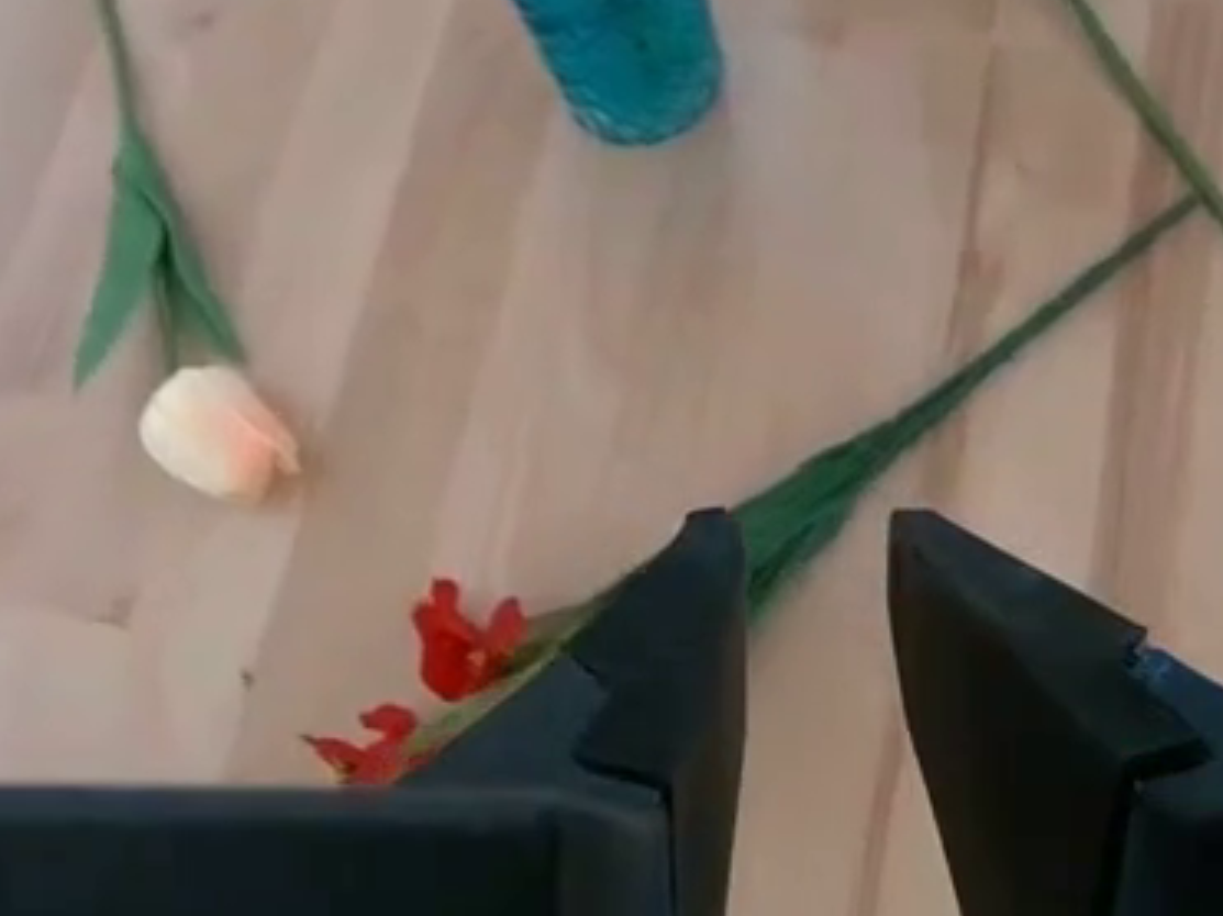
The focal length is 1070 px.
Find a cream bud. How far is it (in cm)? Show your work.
Location: (212, 429)
Edge pixels: (164, 383), (273, 492)
Apparent span = √((273 − 164)² + (492 − 383)²) = 154 px
Physical span ≈ 4.6 cm
Distance from the camera = focal length × physical span / apparent span = 1070 × 4.6 / 154 = 32.0 cm
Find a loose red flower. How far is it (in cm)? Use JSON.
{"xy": [446, 647], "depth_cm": 29.8}
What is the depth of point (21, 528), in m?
0.350
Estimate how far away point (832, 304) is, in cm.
32.6
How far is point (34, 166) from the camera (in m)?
0.392
